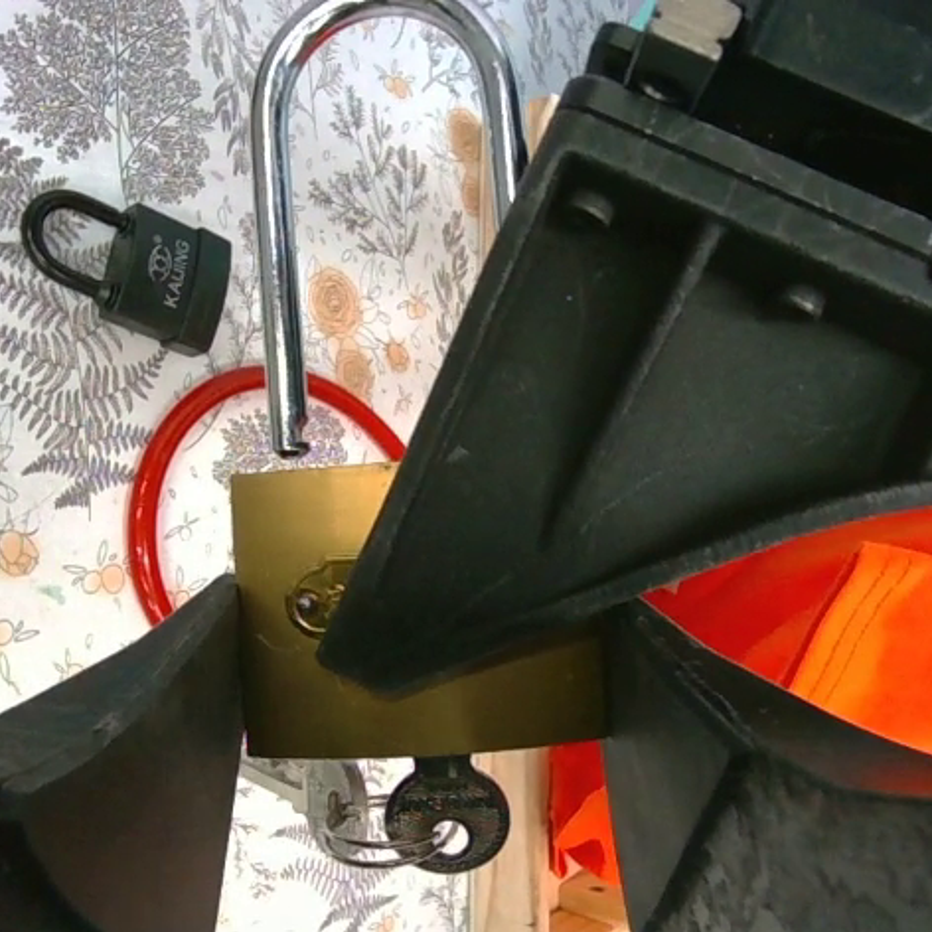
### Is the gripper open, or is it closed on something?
The gripper's jaws are closed around a brass padlock.

### Let's figure out how wide the small black padlock at pixel (143,267) is. Measure in metres.
0.052 m

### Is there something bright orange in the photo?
Yes, there is bright orange material on the right side.

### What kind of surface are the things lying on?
A white surface with a floral and leafy print

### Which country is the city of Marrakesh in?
Marrakesh is in Morocco.

### Quick check: how far is the black-headed key at pixel (445,810) from the brass padlock at pixel (303,692) in metres?
0.030 m

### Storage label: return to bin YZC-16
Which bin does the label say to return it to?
Bin YZC-16

